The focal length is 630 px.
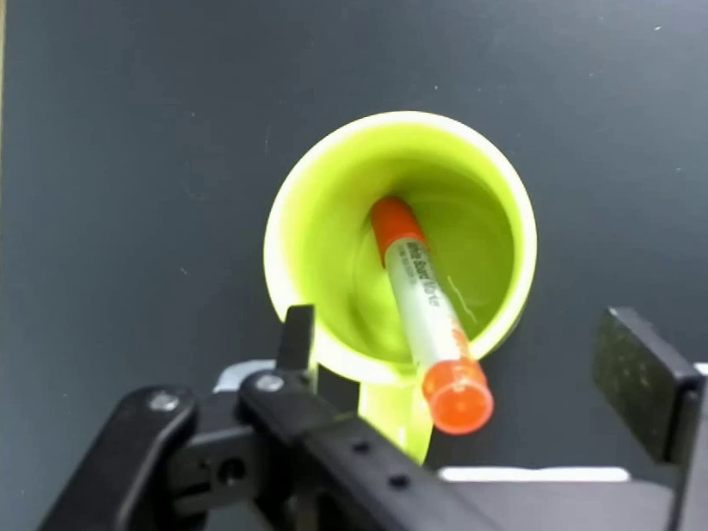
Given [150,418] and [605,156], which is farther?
[605,156]

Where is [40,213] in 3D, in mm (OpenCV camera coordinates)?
(-175, -29, 350)

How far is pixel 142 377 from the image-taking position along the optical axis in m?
0.323

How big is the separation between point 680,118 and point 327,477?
249 millimetres

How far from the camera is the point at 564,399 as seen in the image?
10.62 inches

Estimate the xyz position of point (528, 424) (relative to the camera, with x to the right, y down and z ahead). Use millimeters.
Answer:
(75, 69, 273)

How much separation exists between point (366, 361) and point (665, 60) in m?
0.192

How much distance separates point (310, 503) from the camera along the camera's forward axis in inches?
3.77

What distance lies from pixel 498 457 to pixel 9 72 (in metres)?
0.344

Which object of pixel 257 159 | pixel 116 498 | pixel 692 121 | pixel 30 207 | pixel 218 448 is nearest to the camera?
pixel 116 498

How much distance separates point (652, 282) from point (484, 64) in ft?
0.403

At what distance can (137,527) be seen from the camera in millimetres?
84

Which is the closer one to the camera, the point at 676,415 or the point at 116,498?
the point at 116,498

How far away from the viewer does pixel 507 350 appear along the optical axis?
27.8cm

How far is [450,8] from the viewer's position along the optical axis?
30.3cm

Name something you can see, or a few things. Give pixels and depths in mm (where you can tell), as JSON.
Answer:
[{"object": "marker", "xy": [423, 297], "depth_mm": 196}, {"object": "cup", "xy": [514, 212]}]

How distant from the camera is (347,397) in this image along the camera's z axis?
0.295m

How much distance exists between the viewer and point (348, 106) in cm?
31.1
